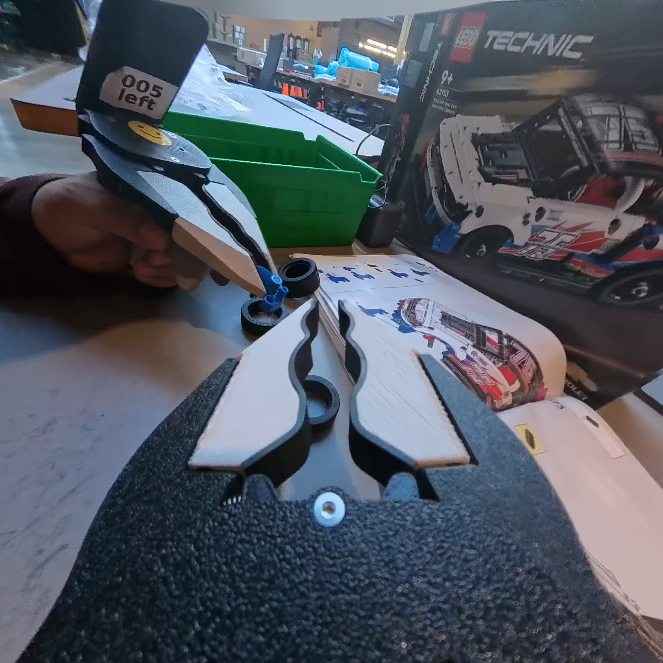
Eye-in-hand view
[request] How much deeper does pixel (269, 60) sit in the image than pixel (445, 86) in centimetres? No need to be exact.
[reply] 207
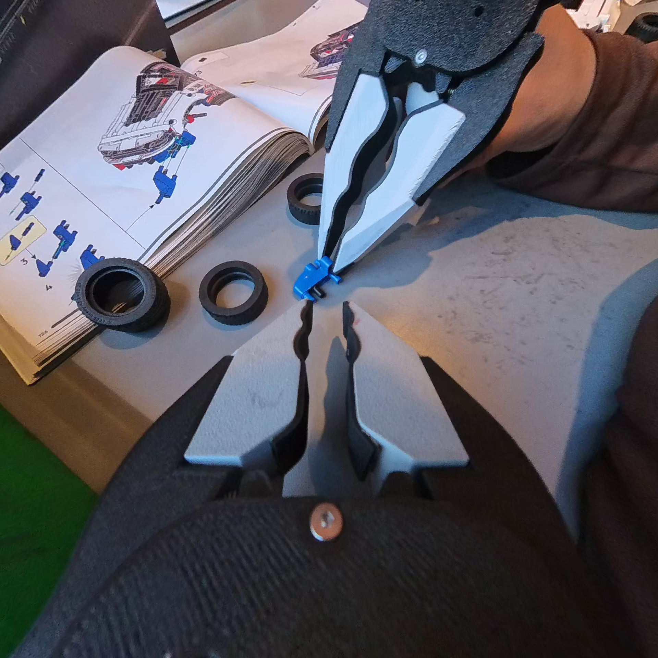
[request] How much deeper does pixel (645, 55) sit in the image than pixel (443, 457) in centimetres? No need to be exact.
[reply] 9
